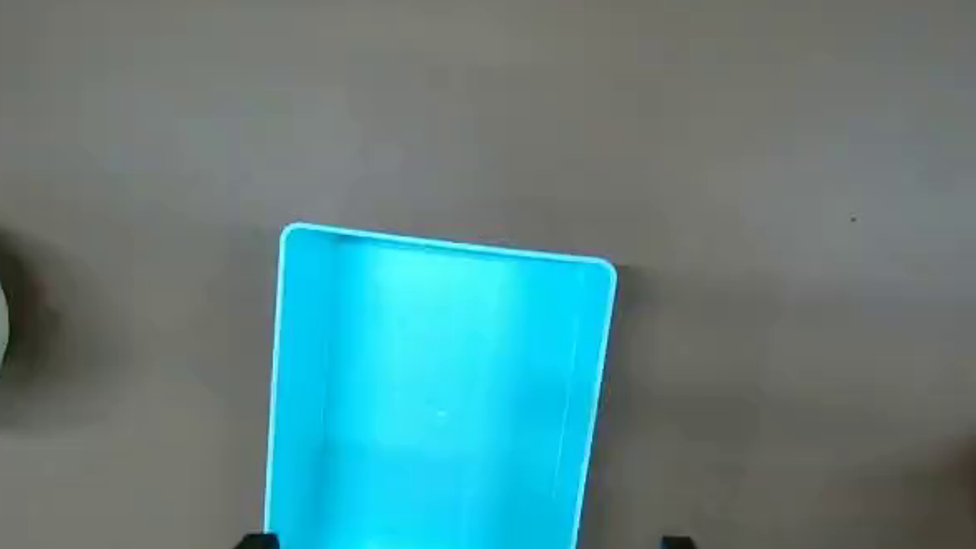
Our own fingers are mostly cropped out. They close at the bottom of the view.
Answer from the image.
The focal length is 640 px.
quick check: the blue tray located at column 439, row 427 left or right of the tool tip My answer: left.
From the tips of the fingers, how far forward along the approach axis is the blue tray (cm)? Around 41cm forward.
